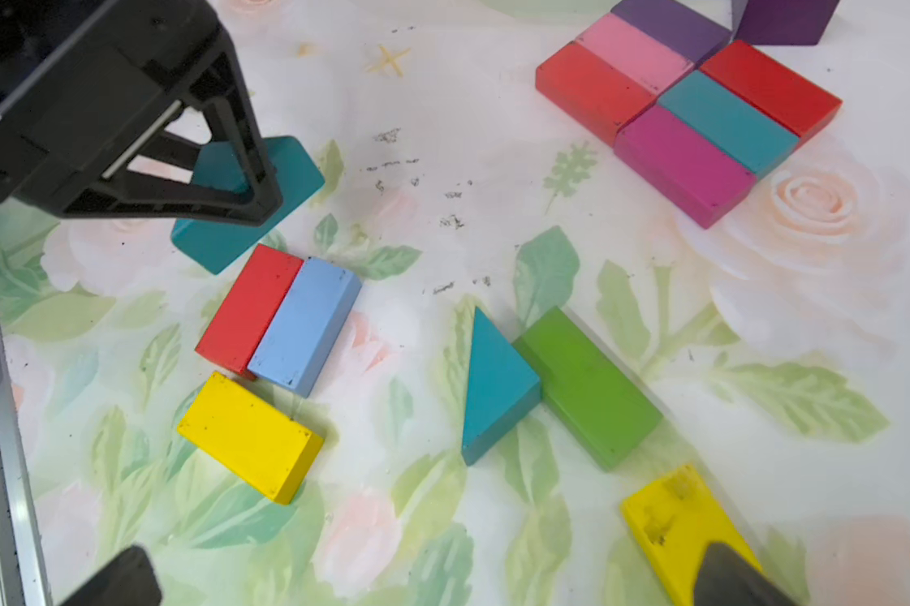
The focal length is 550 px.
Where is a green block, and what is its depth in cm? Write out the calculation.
Pixel: (596, 401)
Edge pixels: (556, 412), (611, 361)
Size in the image = √((611 - 556)² + (412 - 361)²) = 75 px
Real size ≈ 3.0 cm
Depth = focal length · real size / size in the image = 550 · 3.0 / 75 = 22.0 cm
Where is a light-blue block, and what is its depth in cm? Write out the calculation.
Pixel: (309, 320)
Edge pixels: (278, 311), (335, 340)
Size in the image = √((335 - 278)² + (340 - 311)²) = 64 px
Real size ≈ 3.1 cm
Depth = focal length · real size / size in the image = 550 · 3.1 / 64 = 26.6 cm
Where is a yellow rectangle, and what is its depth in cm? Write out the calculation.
Pixel: (234, 425)
Edge pixels: (193, 402), (305, 474)
Size in the image = √((305 - 193)² + (474 - 402)²) = 133 px
Real size ≈ 6.1 cm
Depth = focal length · real size / size in the image = 550 · 6.1 / 133 = 25.2 cm
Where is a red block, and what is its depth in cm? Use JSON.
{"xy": [250, 307], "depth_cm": 26.5}
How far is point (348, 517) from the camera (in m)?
0.229
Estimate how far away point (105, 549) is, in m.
0.242
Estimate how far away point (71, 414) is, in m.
0.275
